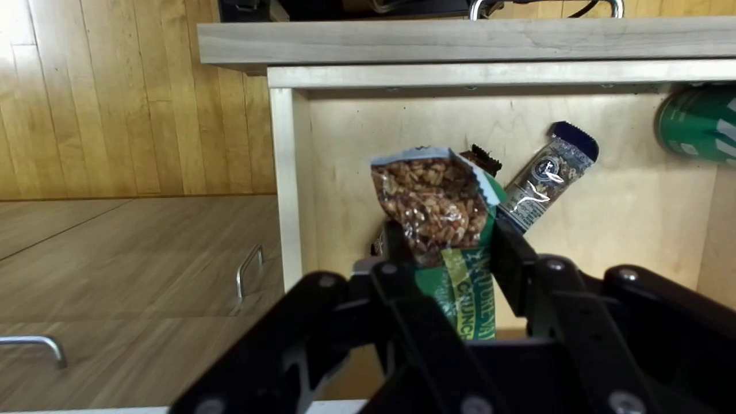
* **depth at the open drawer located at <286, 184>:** 0.265 metres
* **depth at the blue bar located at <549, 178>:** 0.343 metres
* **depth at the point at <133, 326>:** 0.422 metres
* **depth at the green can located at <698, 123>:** 0.304 metres
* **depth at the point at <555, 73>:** 0.254 metres
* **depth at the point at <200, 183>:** 1.040 metres
